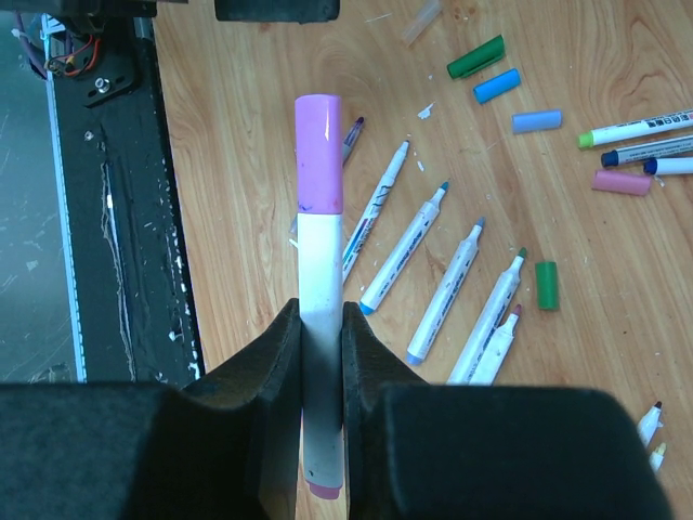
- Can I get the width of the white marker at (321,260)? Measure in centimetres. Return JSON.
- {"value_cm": 1.2}
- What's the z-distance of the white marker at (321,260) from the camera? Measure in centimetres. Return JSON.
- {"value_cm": 11.4}
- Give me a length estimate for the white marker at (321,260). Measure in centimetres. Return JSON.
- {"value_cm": 11.8}
